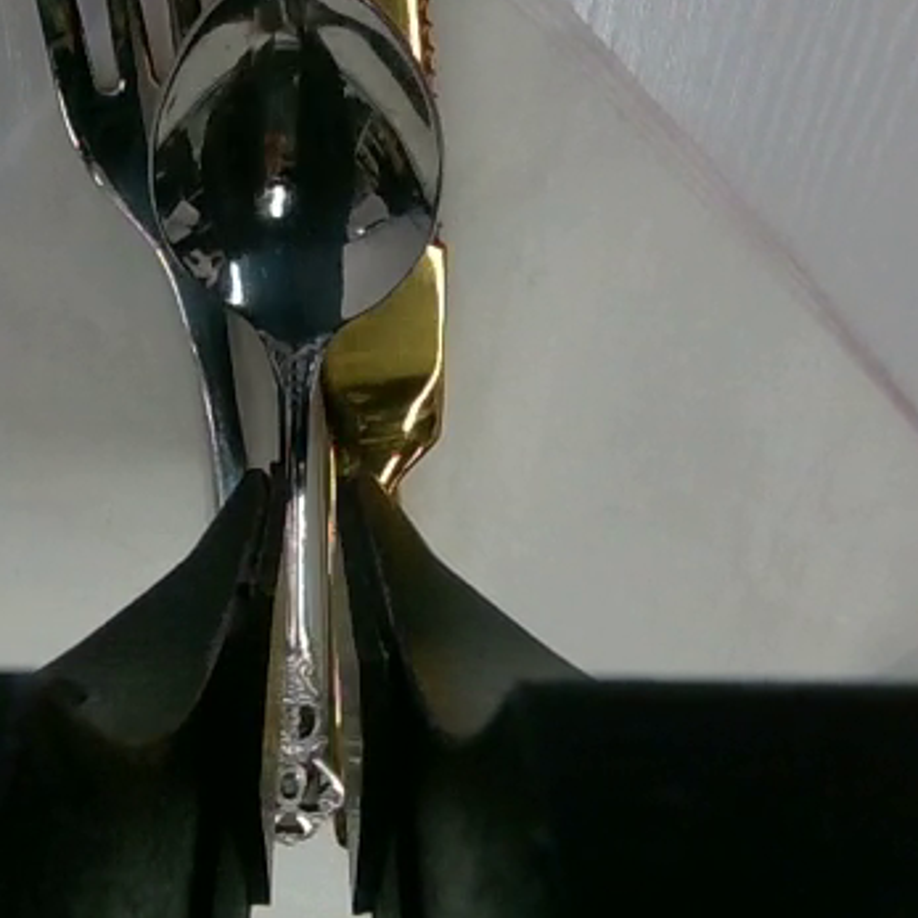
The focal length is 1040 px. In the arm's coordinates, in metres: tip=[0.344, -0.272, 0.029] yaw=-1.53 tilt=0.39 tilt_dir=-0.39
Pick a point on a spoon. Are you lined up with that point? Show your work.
Spoon: at (294, 133)
Where the gripper would land: (292, 452)
Gap right in the image ≈ -0.003 m
Gap up in the image ≈ 0.058 m
Image right, in the arm's axes = (cos(yaw), sin(yaw)) = (cos(-1.53), sin(-1.53)) = (0.041, -0.999)
Image up, in the arm's axes = (-sin(yaw), cos(yaw)) = (0.999, 0.041)
Move = gap right × image right + gap up × image up = -0.003 × (0.041, -0.999) + 0.058 × (0.999, 0.041) = (0.058, 0.005) m
New position = tip + move = (0.344, -0.272) + (0.058, 0.005) = (0.402, -0.267) m
Distance to move = √(0.058² + 0.005²) = 0.058 m
Lined up (within 0.02 m)? 0.058 ≥ 0.02, so no
